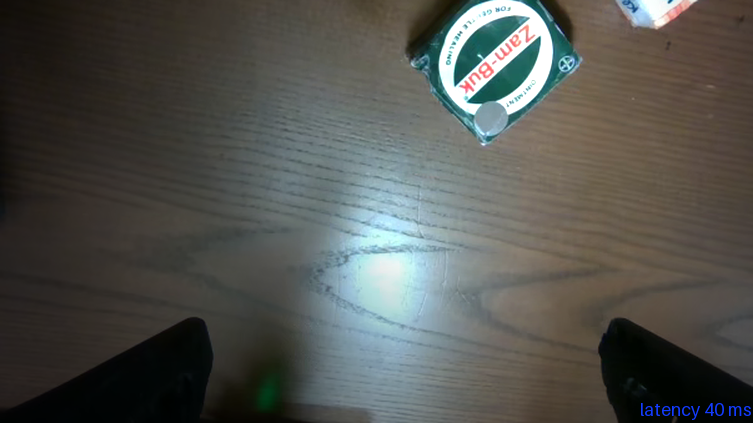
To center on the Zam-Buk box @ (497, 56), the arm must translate right.
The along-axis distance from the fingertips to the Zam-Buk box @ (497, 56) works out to 5.4 inches.
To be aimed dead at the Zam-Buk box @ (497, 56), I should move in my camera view up.
